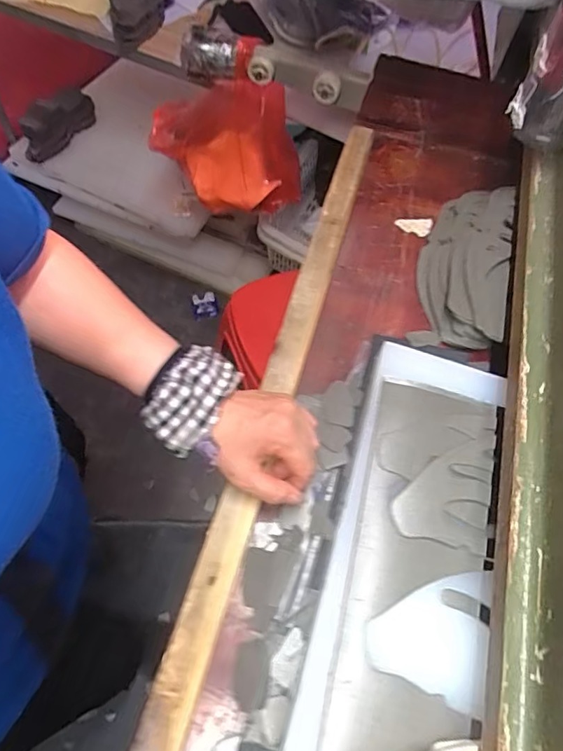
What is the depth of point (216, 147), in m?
0.979
